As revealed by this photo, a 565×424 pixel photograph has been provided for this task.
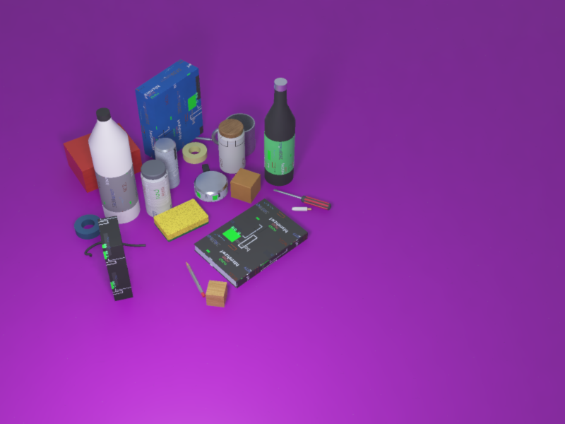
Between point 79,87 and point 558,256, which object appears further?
point 79,87

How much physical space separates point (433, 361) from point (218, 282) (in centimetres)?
49.4

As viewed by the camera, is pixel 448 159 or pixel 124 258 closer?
pixel 124 258

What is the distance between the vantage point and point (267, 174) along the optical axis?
193.7 cm

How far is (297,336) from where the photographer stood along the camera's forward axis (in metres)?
1.63

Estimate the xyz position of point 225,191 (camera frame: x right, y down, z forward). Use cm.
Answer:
(-14.3, -5.2, 190.1)

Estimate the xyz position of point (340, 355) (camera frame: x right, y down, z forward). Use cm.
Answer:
(12.3, 30.3, 159.7)

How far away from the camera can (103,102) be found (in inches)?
85.44

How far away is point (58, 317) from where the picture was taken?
1652 millimetres

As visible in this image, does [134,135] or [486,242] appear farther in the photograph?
[134,135]

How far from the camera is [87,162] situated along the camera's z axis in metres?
1.89

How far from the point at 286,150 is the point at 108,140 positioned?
0.44 meters

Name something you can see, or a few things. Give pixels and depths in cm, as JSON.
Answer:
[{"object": "bottle", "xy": [279, 138], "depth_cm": 183.1}, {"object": "jar", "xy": [155, 187], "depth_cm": 178.0}]

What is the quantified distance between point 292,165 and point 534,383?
774mm

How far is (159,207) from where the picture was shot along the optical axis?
1830 mm

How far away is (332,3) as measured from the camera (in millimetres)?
2559

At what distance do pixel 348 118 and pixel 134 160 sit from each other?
0.61 meters

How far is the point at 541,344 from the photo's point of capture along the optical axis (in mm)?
1625
